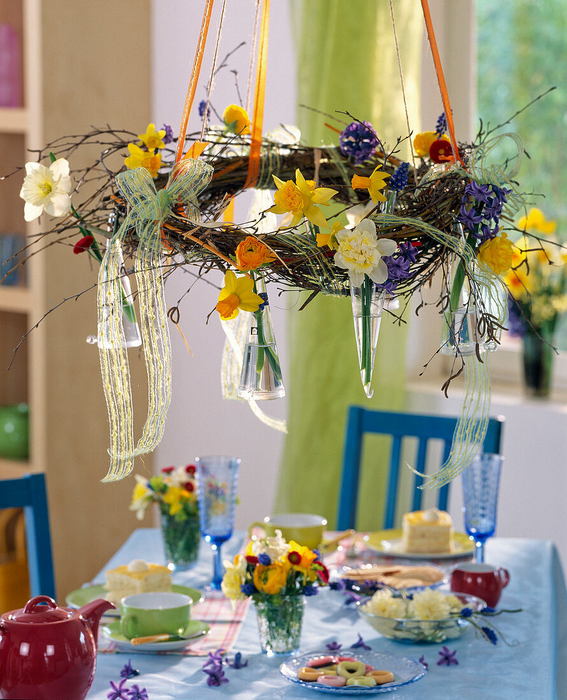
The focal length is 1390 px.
Question: Quick question, how long is the blue wine glass at (217, 504) (metres)? A rough figure will do.
Answer: 0.2 metres

Question: Measure longest side of the daffodil bouquet in background at (536, 295). (in metres) A rough figure will do.
Answer: 0.4 metres

Question: Give the true size of the plate of cookies at (352, 672) along its longest axis. (in metres) A rough figure will do.
Answer: 0.2 metres

Question: Determine whether the blue wine glass at (217, 504) is narrower than 0.1 metres.
Answer: yep

